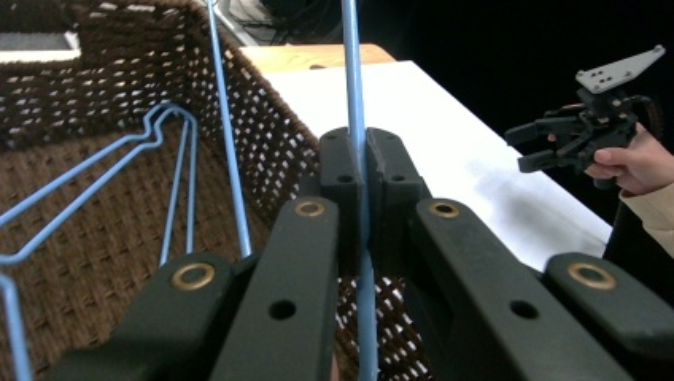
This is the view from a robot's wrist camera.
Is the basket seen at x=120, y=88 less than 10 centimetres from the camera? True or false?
false
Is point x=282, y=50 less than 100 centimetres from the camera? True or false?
true
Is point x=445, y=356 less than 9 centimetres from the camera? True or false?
true
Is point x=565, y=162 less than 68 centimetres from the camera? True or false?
true
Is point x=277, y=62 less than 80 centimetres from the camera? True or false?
true
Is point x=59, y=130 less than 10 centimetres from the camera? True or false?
false
